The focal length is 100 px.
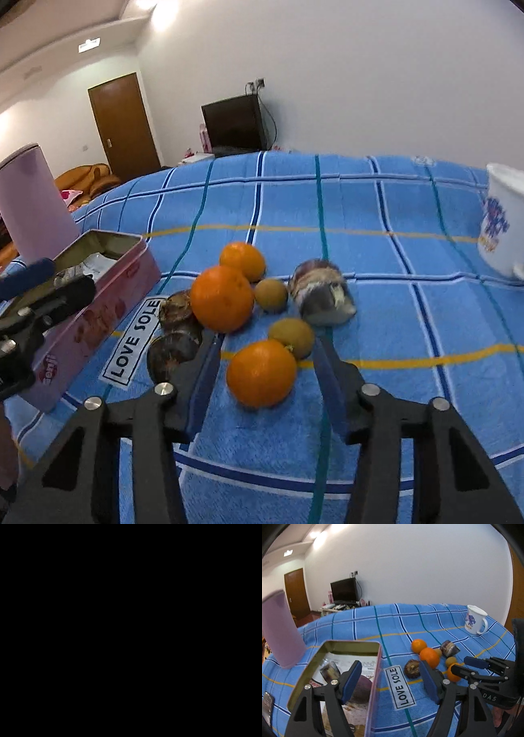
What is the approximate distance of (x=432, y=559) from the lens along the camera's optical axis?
0.857m

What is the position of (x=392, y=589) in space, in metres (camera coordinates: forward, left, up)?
(1.334, -0.028, 0.678)

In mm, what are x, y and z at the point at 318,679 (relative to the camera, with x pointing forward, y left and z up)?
(163, 157, -94)

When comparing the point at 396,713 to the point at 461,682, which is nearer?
the point at 396,713

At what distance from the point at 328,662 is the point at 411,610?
1.029 feet

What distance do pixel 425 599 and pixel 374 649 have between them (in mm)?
1210

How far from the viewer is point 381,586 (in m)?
1.379

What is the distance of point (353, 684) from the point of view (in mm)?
85

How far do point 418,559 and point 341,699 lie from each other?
139.3 cm

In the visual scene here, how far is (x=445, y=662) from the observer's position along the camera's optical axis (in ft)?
0.633

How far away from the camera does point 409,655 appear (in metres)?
0.236

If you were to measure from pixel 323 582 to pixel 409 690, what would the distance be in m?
2.947

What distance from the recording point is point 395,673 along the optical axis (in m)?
0.193

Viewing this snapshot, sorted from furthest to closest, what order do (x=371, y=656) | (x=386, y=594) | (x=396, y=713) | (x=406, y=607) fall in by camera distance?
(x=386, y=594) > (x=406, y=607) > (x=371, y=656) > (x=396, y=713)

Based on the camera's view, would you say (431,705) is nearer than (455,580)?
Yes

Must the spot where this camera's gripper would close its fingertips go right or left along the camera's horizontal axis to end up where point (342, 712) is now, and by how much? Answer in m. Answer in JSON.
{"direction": "left", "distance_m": 0.031}

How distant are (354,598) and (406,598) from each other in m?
0.890

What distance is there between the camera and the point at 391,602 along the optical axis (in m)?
1.456

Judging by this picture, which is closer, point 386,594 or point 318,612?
point 386,594

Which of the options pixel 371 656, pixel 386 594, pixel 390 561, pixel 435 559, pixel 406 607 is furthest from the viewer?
pixel 386 594

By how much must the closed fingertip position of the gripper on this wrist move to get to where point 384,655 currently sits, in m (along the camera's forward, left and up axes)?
(0.108, 0.014, -0.012)

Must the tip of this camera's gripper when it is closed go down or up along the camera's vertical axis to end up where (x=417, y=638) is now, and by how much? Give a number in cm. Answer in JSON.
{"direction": "up", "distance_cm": 2.9}

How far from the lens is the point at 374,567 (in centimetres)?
125.0

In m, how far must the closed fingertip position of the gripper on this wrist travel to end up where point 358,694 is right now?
0.069

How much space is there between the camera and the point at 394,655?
23.7cm

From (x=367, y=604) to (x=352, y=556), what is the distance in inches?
39.16

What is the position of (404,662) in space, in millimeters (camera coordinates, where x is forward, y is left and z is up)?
(218, -30, -58)
